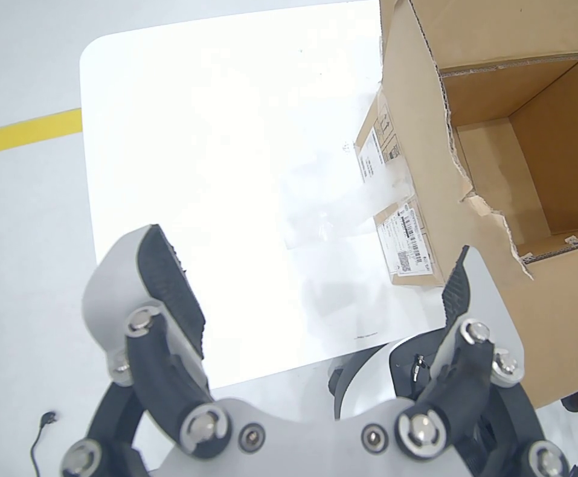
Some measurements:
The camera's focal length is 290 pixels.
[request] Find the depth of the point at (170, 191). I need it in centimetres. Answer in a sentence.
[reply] It's 45.5 cm away.
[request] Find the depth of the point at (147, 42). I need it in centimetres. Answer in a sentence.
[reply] It's 49.1 cm away.
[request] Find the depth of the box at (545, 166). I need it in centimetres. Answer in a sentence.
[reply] It's 42.1 cm away.
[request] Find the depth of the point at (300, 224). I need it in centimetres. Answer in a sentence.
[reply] It's 44.8 cm away.
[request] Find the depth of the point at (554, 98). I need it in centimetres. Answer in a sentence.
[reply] It's 37.4 cm away.
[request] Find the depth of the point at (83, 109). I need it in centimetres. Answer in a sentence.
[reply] It's 47.5 cm away.
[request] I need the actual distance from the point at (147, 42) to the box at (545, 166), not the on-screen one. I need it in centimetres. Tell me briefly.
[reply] Straight line: 69.8 cm.
